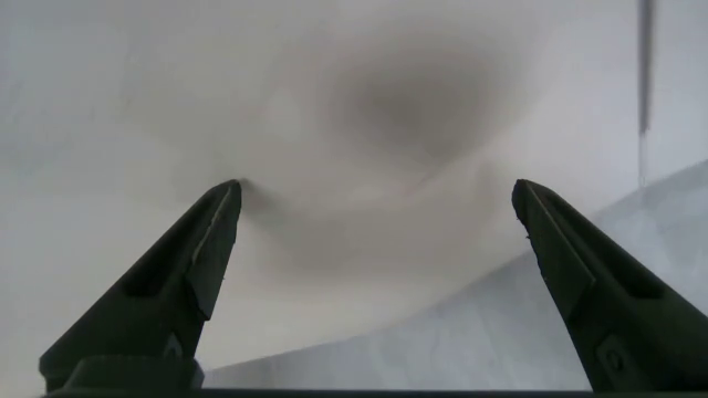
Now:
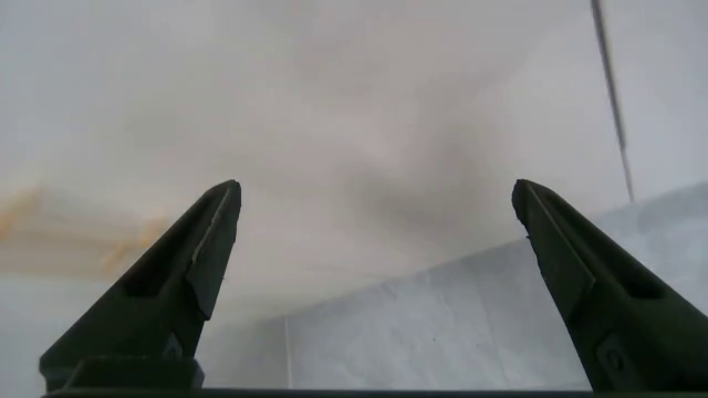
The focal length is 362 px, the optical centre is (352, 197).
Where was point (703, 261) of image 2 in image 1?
out of view
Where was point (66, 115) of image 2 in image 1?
out of view
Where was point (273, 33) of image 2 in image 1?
out of view
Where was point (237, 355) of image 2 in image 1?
out of view
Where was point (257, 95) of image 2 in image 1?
out of view
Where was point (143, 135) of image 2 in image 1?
out of view
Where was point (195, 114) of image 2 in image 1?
out of view
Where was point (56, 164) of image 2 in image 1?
out of view
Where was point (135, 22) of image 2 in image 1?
out of view
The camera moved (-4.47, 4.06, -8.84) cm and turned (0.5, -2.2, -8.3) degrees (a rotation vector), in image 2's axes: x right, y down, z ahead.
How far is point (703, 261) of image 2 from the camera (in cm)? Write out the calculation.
In image 1: out of view, so can't triangulate
Estimated depth: about 52.4 cm
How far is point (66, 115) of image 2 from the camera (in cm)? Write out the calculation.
In image 1: out of view, so can't triangulate
Estimated depth: about 17.8 cm
